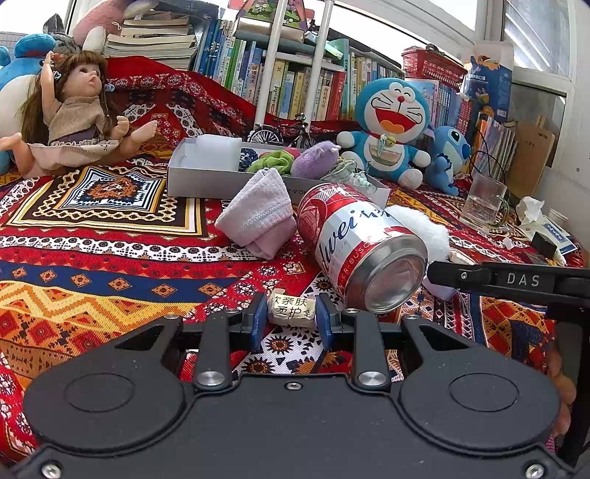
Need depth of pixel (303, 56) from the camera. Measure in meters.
0.541 m
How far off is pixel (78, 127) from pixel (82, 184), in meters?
0.095 m
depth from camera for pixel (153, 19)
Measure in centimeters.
38.6 cm
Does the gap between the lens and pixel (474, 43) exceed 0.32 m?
yep
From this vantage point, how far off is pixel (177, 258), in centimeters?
19.7 cm
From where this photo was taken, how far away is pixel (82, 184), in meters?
0.270 m
